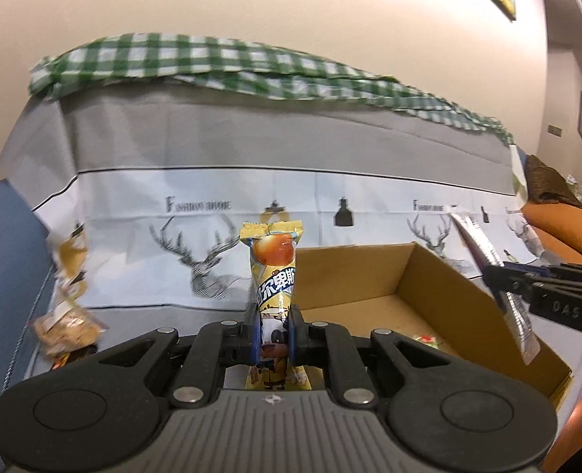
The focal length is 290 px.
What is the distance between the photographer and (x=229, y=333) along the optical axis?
0.330ft

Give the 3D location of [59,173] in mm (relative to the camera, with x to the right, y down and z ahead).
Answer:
(-387, -108, 366)

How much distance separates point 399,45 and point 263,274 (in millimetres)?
975

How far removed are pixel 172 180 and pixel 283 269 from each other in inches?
17.08

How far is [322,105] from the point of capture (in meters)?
0.605

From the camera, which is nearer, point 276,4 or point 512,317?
point 512,317

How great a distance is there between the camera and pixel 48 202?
33.7cm

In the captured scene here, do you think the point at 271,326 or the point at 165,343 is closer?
the point at 165,343

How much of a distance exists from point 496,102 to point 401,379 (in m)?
1.546

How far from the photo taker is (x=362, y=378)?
6.6 centimetres

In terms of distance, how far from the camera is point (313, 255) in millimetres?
381

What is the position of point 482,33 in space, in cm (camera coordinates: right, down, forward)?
(92.1, -95.0, 88.2)

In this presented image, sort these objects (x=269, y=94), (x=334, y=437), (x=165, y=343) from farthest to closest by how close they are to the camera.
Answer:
(x=269, y=94)
(x=165, y=343)
(x=334, y=437)

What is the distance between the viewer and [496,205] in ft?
3.112

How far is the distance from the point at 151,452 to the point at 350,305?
0.436m

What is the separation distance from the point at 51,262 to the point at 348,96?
69.6 centimetres

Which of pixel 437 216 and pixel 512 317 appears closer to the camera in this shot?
pixel 512 317

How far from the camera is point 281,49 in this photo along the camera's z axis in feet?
1.874

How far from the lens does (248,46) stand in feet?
1.740

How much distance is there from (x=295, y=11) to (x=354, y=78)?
0.268 meters

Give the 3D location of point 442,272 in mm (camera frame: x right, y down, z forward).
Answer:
(238, 56, 410)

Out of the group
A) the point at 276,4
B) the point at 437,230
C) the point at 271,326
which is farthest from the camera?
the point at 437,230

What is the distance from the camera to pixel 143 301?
38.7 cm
